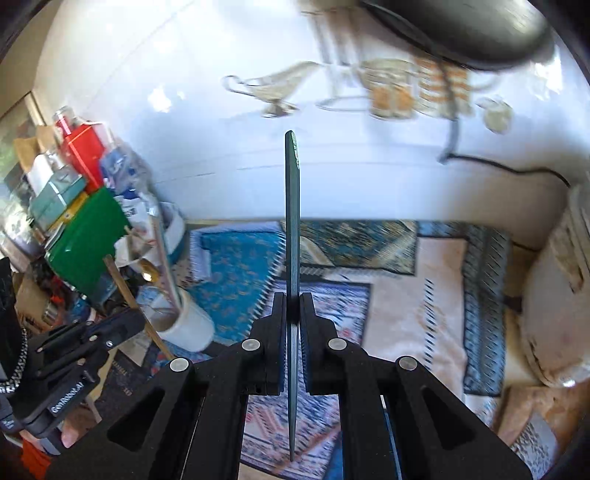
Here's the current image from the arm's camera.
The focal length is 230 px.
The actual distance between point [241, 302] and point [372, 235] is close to 26.0 cm.
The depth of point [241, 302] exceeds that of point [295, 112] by 14.3 cm.
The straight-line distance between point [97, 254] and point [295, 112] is 58.7 cm.
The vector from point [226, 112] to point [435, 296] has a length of 43.2 cm.
